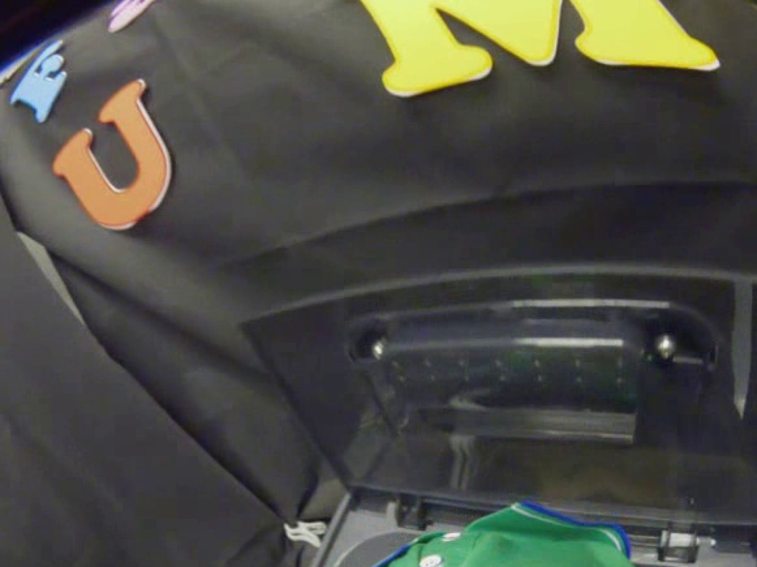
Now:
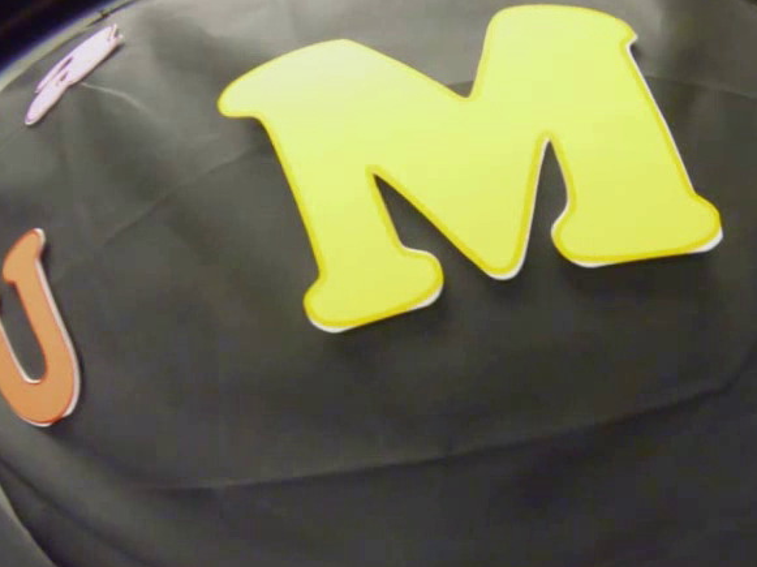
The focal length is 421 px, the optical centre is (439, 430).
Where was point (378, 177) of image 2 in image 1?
[438, 8]
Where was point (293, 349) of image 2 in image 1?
[368, 118]
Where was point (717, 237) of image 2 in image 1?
[715, 64]
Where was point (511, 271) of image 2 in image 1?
[545, 61]
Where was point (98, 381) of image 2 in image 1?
[187, 169]
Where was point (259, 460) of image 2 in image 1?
[332, 213]
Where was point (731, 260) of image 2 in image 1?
[737, 88]
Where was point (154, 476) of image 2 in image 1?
[230, 248]
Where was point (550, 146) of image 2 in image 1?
out of view
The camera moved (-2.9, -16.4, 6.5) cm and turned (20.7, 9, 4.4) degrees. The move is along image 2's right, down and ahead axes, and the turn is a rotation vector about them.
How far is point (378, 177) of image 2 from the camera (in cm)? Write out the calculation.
Same point in image 1: (438, 8)
Lens distortion: too large to triangulate
Estimated depth ≈ 25.7 cm
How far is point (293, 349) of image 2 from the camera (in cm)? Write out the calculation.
Same point in image 1: (368, 118)
Lens distortion: too large to triangulate
Estimated depth ≈ 35.3 cm
